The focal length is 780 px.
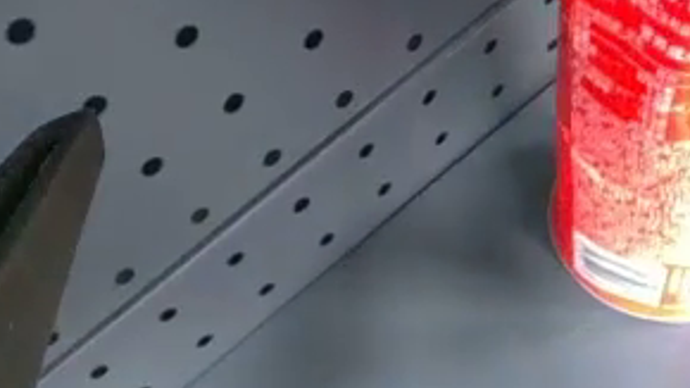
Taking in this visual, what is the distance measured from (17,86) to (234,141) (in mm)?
59

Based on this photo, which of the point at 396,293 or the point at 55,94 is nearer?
the point at 55,94

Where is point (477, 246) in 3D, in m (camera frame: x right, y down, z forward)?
(0.041, 0.017, 0.244)

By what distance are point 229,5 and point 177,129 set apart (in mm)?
33

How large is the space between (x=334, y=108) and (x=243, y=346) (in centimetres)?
8.2

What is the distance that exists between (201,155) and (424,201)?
8.8 centimetres

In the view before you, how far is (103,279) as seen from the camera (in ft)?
0.655

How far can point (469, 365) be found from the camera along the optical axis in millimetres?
226

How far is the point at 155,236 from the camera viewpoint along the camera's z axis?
0.202 m

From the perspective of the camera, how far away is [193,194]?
0.201 m

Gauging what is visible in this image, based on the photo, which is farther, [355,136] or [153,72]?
[355,136]

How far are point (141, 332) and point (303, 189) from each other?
0.199 feet

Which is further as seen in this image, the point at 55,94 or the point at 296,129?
the point at 296,129

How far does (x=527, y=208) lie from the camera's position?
247 mm

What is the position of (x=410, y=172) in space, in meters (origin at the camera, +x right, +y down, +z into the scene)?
(0.021, -0.007, 0.250)

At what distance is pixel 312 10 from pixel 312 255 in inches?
3.33

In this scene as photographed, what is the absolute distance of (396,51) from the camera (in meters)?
0.214

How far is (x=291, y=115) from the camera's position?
206 mm

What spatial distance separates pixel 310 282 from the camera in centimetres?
24.8

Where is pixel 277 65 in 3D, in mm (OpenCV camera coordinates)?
(-17, -32, 192)

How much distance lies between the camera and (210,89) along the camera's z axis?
0.604ft
